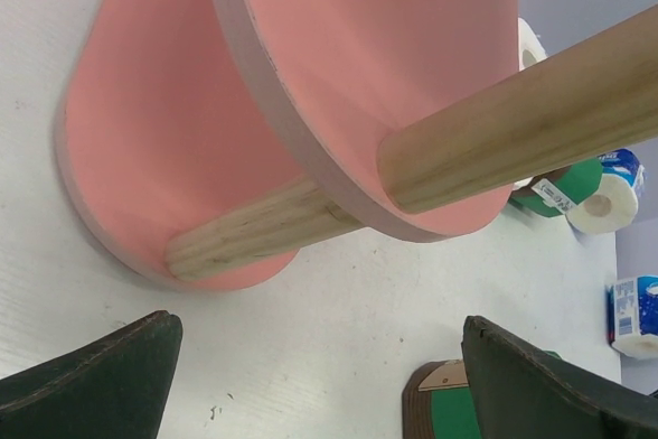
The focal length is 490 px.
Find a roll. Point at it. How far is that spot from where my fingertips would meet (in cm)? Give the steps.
Where the fingertips would meet: pixel (318, 323), depth ≈ 14.9 cm
Roll: pixel (646, 298), depth ≈ 78.9 cm
Ahead = object depth − fingertip depth = 78.9 − 14.9 = 64.0 cm
Right of the fingertips ≈ 51.7 cm
Down from the fingertips ≈ 3.3 cm
Distance = √(ahead² + right² + down²) = √(64.0² + 51.7² + 3.3²) = 82.3 cm
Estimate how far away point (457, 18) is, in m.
0.23
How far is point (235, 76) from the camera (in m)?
0.34
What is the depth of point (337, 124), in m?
0.16
